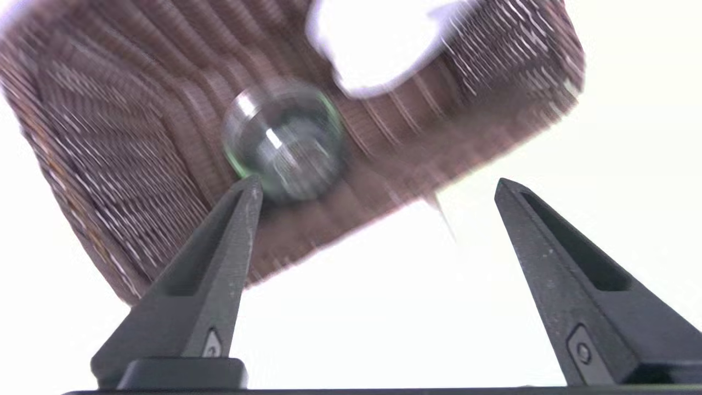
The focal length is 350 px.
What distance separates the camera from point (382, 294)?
0.955 feet

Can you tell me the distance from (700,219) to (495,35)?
0.760ft

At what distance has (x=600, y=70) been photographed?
29.0 centimetres

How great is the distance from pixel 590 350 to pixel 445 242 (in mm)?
218

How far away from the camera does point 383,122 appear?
29.1cm

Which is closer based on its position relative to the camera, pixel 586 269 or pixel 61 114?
pixel 586 269

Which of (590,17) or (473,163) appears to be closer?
(473,163)

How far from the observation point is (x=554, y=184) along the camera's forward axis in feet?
0.947

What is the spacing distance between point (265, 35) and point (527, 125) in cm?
21.5

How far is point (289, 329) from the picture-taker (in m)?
0.291

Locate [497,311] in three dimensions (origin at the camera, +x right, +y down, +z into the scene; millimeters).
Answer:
(120, 91, 287)

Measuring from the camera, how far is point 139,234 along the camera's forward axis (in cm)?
21.8

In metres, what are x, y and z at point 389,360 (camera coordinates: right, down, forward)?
(0.032, 0.132, 0.289)

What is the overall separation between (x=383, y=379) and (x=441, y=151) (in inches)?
7.62

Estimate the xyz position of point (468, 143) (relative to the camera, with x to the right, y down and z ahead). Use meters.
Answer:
(0.068, -0.032, 0.203)

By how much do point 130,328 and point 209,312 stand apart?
0.048ft

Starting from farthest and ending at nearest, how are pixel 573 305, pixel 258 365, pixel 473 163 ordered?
pixel 258 365 → pixel 473 163 → pixel 573 305

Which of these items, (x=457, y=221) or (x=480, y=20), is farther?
(x=457, y=221)

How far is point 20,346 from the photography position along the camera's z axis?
0.294 m

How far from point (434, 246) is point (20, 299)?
351 millimetres

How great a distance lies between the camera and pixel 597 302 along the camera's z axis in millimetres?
73

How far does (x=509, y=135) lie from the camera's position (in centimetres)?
19.5

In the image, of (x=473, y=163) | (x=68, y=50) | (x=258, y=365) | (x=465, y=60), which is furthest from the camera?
(x=258, y=365)
